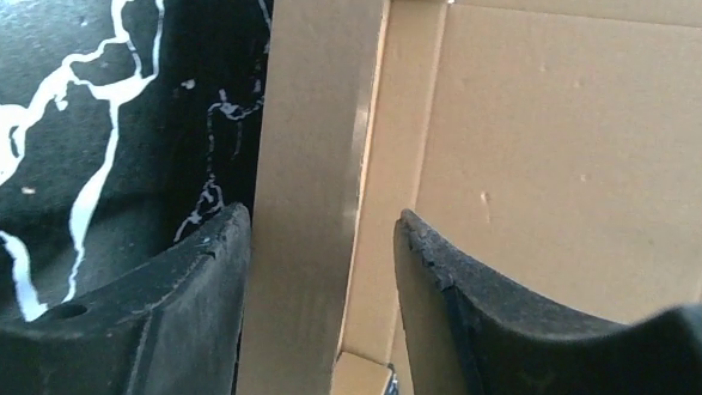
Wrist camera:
The camera's distance to the plain brown thin-cardboard paper box at (578, 109) comes out to 19.9 cm.
To reach the plain brown thin-cardboard paper box at (578, 109), the hand has to go right.
